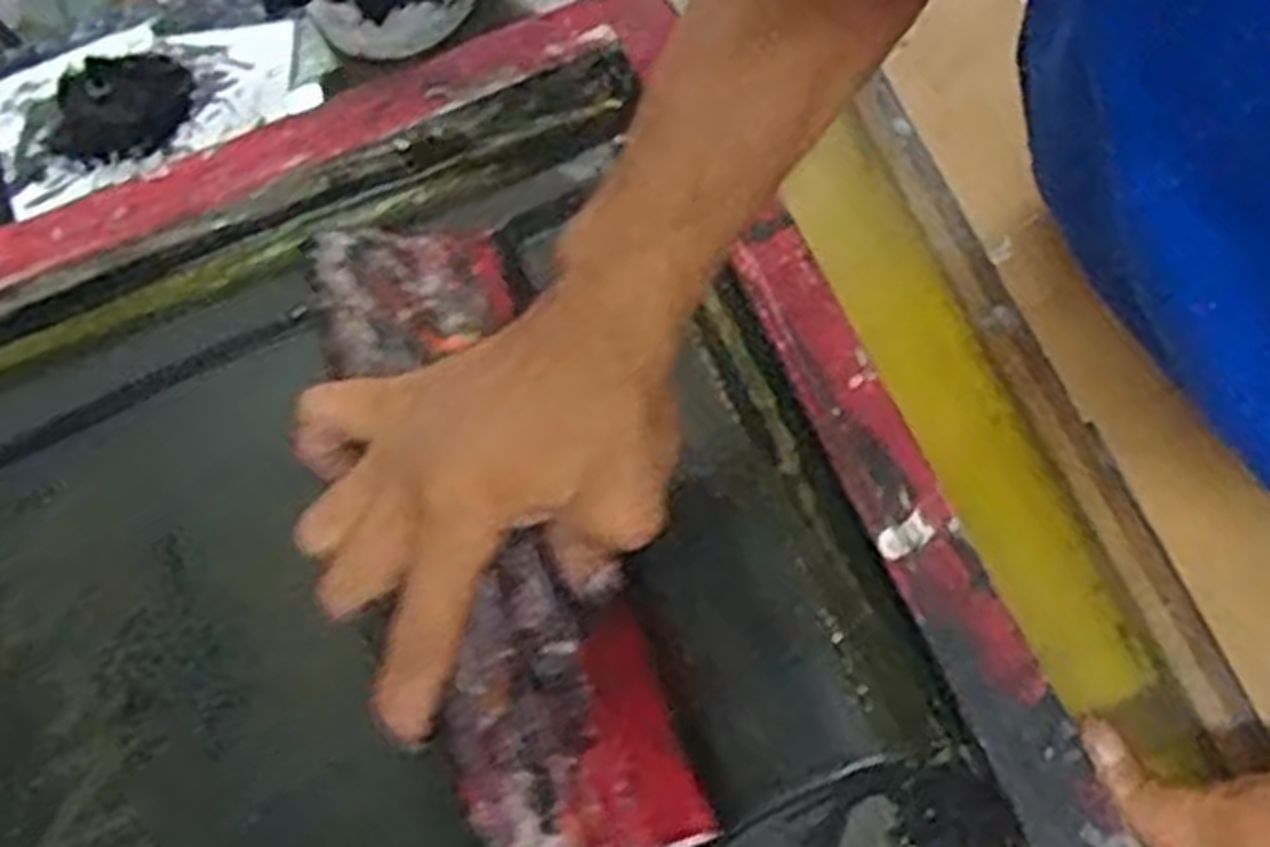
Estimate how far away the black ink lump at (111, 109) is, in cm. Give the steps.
Edges: (49, 105), (195, 105)
Actual size: about 6.6 cm
Apparent size = 195 - 49 = 146 px
Focal length: about 1270 px
Depth = focal length * actual size / apparent size = 1270 * 6.6 / 146 = 57.4 cm
